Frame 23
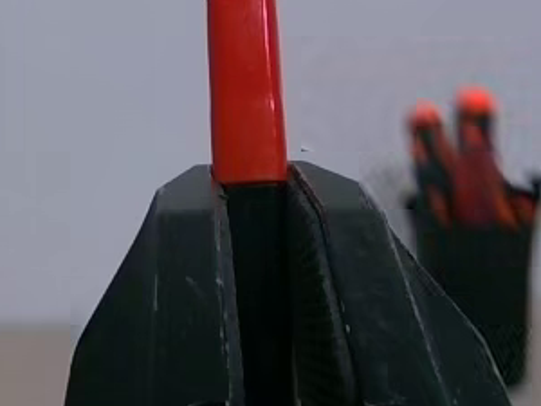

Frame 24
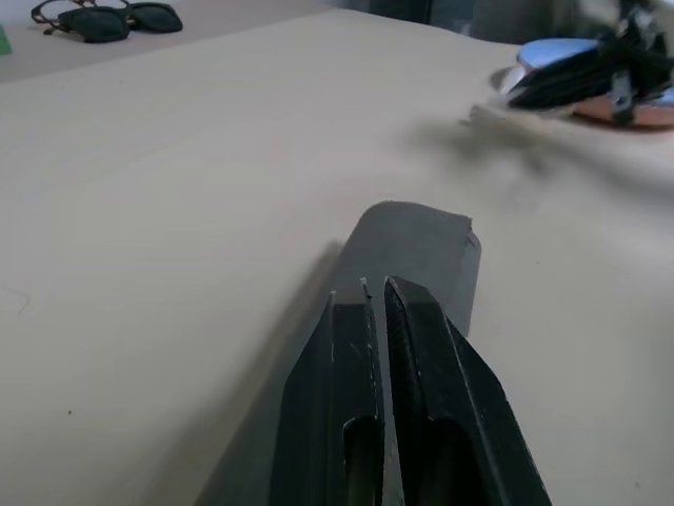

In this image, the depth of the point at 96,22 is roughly 47.3 cm.
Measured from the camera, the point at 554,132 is 35.8 cm away.
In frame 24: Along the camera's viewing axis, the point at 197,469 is 13.0 cm out.
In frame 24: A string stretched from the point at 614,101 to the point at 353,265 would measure 22.9 cm.
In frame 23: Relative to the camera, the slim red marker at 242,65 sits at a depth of 9.9 cm.
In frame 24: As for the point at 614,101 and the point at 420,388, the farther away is the point at 614,101.
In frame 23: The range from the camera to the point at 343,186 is 8.7 cm.
